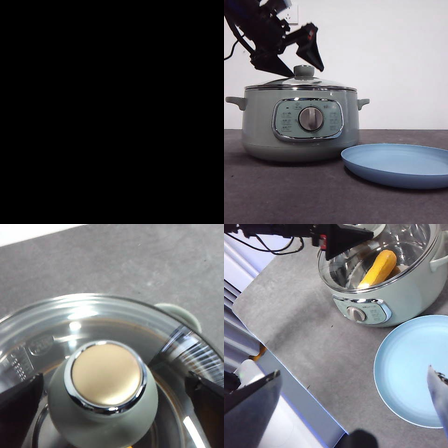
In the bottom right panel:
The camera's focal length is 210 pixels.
left/right + up/down from the tool axis to the yellow corn located at (x=378, y=268)
Answer in a sentence.
Answer:
The move is 0.047m to the right and 0.043m up.
Report the distance the steamer located at (x=403, y=298) lies ahead of the fingertips along the gripper's heading. Tell me briefly.
Answer:
Something like 0.250m.
how far left or right do the fingers have to go to be in line with the steamer located at (x=403, y=298)
Tell me briefly.
Answer:
Maybe 0.083m to the right.
How far ahead of your fingertips is the yellow corn located at (x=378, y=268), counting only the way the gripper faces? Tell me briefly.
Answer:
Looks like 0.344m.
